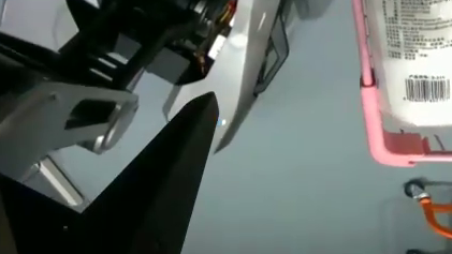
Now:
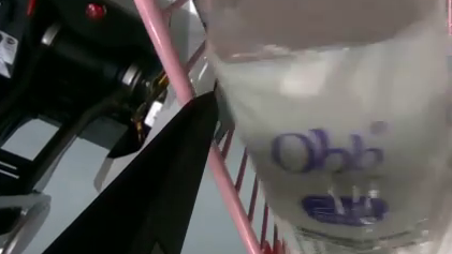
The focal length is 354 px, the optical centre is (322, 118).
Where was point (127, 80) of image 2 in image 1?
[198, 10]
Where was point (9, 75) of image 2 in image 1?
[98, 5]
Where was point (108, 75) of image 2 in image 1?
[182, 5]
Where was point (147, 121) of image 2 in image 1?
[211, 54]
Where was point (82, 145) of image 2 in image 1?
[149, 79]
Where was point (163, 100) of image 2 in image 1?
[227, 34]
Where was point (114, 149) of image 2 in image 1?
[180, 79]
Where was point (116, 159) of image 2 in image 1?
[184, 86]
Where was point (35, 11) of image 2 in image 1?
out of view
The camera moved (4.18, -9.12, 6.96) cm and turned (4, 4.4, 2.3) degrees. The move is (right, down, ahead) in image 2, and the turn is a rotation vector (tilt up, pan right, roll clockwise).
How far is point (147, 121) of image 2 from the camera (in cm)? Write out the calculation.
Match in image 1: (211, 54)
Lens distortion: small
Without the rotation = (211, 54) rotated by (-4, -4.4, -2.3) degrees = (180, 83)
Disparity in y = 83 - 121 = -38 px
Pixels from centre = 83 - 118 = -35 px
Depth = (focal length * move down - pixels from centre * move ahead) / disparity = (354 * (-9.12) - (-35) * 6.96) / (-38) = (-3228.48 - (-243.6)) / (-38) = -2984.88 / (-38) = 78.5 cm
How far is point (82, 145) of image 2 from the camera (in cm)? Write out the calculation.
Match in image 1: (149, 79)
Lens distortion: small
Without the rotation = (149, 79) rotated by (-4, -4.4, -2.3) degrees = (114, 111)
Disparity in y = 111 - 145 = -34 px
Pixels from centre = 111 - 118 = -7 px
Depth = (focal length * move down - pixels from centre * move ahead) / disparity = (354 * (-9.12) - (-7) * 6.96) / (-34) = (-3228.48 - (-48.72)) / (-34) = -3179.76 / (-34) = 93.5 cm
